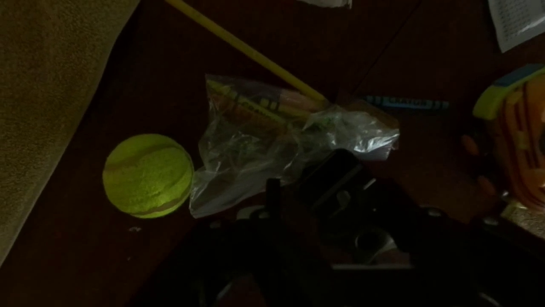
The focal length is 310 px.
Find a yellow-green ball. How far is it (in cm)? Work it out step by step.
Location: (148, 167)
Endpoints: (104, 167), (190, 184)
Apparent size = √((190 − 104)² + (184 − 167)²) = 88 px
Real size ≈ 6.0 cm
Distance from the camera = focal length × real size / apparent size = 310 × 6.0 / 88 = 21.1 cm
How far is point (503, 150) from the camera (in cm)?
25.2
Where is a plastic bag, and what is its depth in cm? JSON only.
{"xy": [275, 130], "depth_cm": 24.2}
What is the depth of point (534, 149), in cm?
23.3
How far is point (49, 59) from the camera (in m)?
0.232
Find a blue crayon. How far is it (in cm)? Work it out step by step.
Location: (379, 100)
Endpoints: (365, 100), (448, 106)
Apparent size = √((448 − 365)² + (106 − 100)²) = 83 px
Real size ≈ 7.1 cm
Distance from the camera = focal length × real size / apparent size = 310 × 7.1 / 83 = 26.5 cm
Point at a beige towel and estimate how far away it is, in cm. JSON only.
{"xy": [59, 33], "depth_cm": 22.2}
